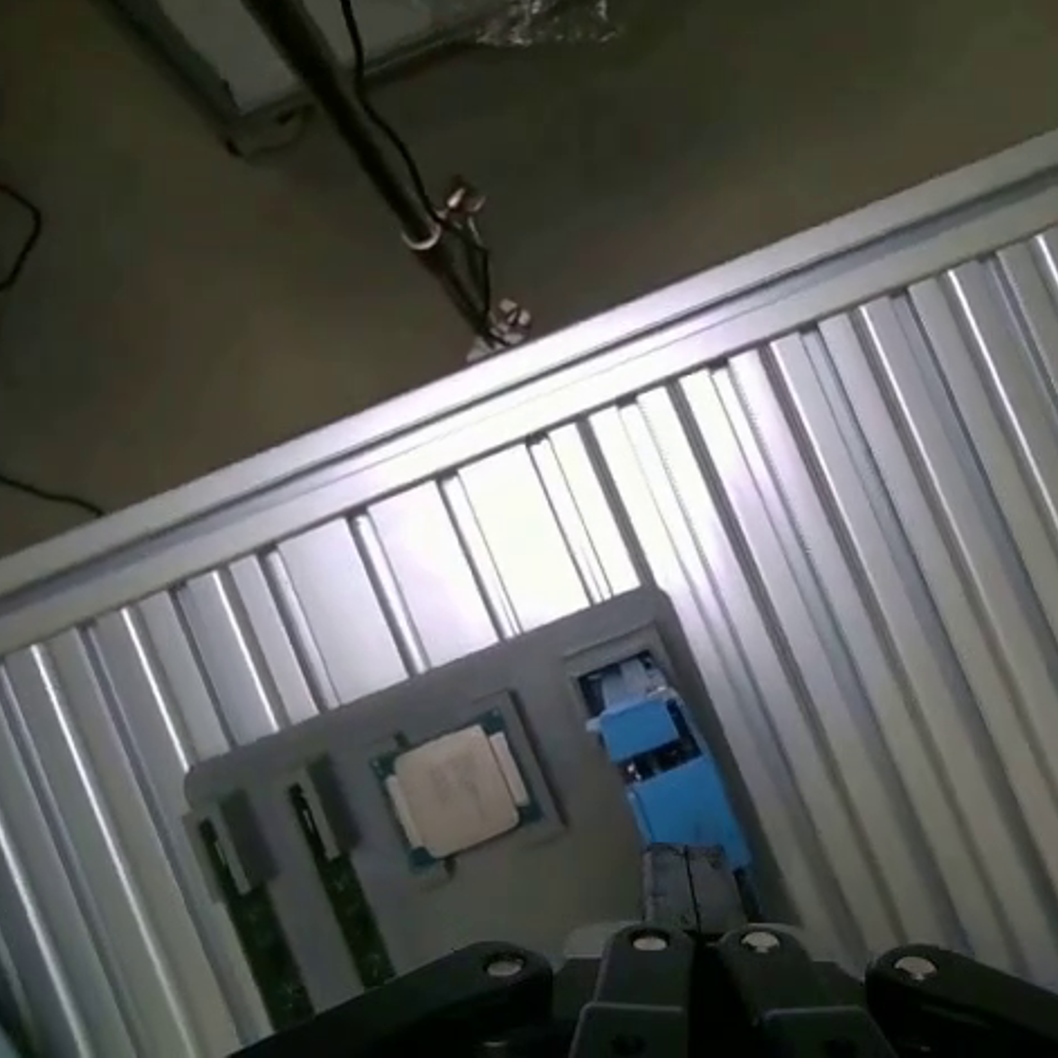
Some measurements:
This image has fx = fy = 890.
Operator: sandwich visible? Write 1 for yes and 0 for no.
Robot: 0
